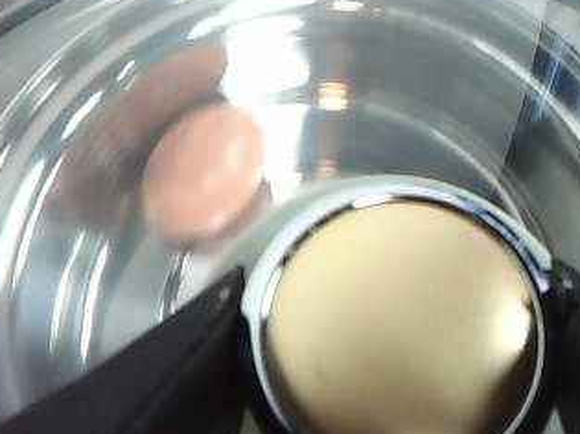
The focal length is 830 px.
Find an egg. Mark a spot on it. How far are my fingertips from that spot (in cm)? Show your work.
Where the fingertips would meet: pixel (398, 291), depth ≈ 13.3 cm
Egg: pixel (203, 175), depth ≈ 25.0 cm
Forward = object depth - fingertip depth = 25.0 - 13.3 = 11.7 cm
Right of the fingertips ≈ -5.8 cm
Down from the fingertips ≈ -1.1 cm
Total distance = sqrt(forward^2 + right^2 + down^2) = sqrt(11.7^2 + (-5.8)^2 + (-1.1)^2) = 13.1 cm
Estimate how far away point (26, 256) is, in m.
0.217
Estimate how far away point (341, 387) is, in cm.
10.2
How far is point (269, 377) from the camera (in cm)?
10.5
